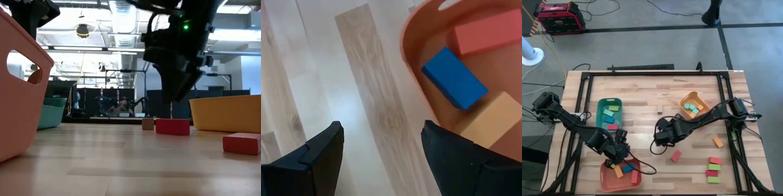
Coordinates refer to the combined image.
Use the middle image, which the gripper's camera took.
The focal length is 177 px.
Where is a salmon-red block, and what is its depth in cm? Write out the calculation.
Pixel: (489, 31)
Opposite edges: (486, 18), (494, 47)
Size in the image = sqrt((494 - 486)^2 + (47 - 18)^2) = 30 px
Physical size ≈ 2.9 cm
Distance from the camera = focal length * physical size / size in the image = 177 * 2.9 / 30 = 17.1 cm
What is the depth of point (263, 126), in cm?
24.4
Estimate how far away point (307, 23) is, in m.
0.23
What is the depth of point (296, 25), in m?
0.23
